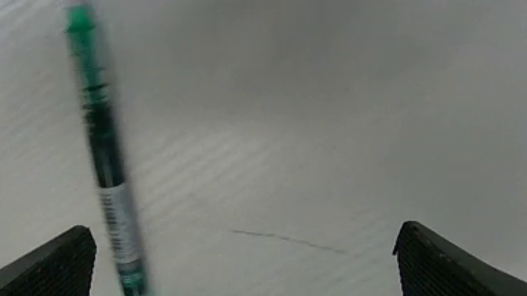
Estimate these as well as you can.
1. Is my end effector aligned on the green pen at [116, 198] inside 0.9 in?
nope
